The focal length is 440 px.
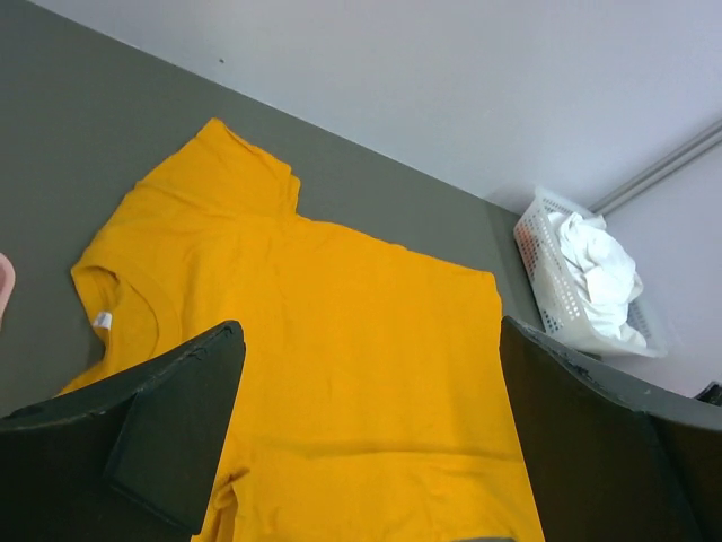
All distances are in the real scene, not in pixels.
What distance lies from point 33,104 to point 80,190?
0.400 feet

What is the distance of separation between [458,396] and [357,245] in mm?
263

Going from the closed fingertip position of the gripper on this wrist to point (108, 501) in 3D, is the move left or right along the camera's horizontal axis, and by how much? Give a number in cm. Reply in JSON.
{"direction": "left", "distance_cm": 4.5}

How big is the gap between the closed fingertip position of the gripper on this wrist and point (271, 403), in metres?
0.35

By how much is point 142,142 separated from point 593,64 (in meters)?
0.69

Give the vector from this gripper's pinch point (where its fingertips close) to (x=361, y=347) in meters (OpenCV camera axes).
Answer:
(-0.008, 0.079, 0.423)

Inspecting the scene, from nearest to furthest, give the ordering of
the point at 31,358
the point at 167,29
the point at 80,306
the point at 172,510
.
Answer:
the point at 172,510 → the point at 31,358 → the point at 80,306 → the point at 167,29

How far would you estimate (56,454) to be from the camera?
62 millimetres

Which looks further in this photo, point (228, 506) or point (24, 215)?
point (24, 215)

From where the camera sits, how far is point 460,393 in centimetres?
62.9

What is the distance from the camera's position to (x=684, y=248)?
0.86m

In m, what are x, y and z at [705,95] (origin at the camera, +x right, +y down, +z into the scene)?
(0.605, -0.315, 0.778)

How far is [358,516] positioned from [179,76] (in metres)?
0.63

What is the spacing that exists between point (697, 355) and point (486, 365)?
433mm

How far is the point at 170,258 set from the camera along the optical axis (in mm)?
480

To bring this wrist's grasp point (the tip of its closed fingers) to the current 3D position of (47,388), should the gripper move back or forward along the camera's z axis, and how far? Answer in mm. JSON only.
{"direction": "forward", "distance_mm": 216}

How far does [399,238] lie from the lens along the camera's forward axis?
2.399 feet

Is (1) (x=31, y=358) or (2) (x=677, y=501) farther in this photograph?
(1) (x=31, y=358)

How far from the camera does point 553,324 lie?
2.676 feet

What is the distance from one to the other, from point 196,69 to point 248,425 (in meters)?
0.53

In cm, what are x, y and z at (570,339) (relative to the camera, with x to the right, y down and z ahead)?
(37.0, 12.3, 79.7)

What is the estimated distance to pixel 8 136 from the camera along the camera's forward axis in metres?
0.46

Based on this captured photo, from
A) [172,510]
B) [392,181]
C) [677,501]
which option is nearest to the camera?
[677,501]

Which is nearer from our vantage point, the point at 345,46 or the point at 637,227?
the point at 345,46

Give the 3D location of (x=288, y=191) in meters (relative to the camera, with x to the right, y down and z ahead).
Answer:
(-0.113, -0.116, 0.634)

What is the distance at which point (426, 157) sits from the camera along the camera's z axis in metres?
0.85

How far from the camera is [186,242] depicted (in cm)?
50.1
